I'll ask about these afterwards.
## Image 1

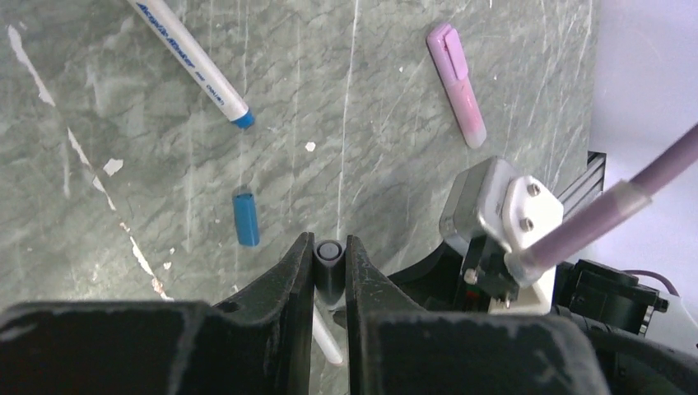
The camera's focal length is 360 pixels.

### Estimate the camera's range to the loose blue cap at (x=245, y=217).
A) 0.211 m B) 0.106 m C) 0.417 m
A

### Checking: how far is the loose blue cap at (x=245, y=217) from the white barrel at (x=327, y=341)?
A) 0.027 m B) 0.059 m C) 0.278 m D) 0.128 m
D

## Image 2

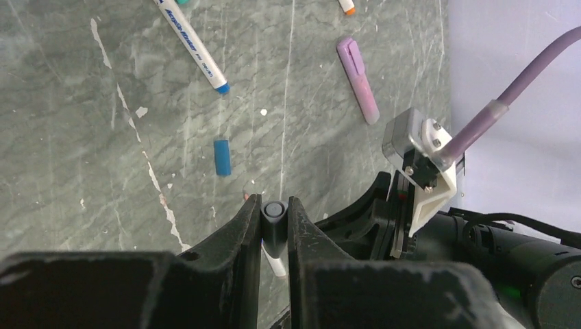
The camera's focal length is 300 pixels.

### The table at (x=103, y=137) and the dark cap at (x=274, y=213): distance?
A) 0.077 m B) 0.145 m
B

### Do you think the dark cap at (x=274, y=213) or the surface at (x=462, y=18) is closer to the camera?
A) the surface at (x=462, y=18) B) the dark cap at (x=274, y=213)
B

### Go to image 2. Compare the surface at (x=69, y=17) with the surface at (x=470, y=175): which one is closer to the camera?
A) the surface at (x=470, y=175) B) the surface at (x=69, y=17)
B

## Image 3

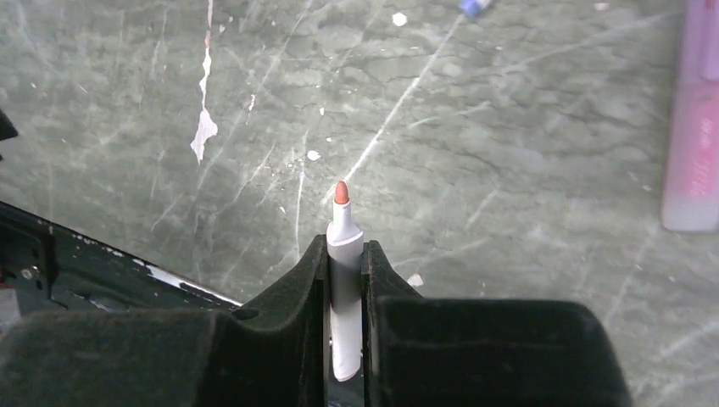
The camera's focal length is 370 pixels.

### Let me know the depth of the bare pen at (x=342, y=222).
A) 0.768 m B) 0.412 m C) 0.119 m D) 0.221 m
C

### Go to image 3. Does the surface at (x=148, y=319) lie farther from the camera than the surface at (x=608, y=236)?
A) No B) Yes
A

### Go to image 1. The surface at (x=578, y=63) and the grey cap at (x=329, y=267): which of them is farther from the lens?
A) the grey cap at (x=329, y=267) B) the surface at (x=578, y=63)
B

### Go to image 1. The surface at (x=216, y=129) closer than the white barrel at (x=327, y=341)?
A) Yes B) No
A

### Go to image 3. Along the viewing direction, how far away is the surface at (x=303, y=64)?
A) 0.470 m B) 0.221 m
B

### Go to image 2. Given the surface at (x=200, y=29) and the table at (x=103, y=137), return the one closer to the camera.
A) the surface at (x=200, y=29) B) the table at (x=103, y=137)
B

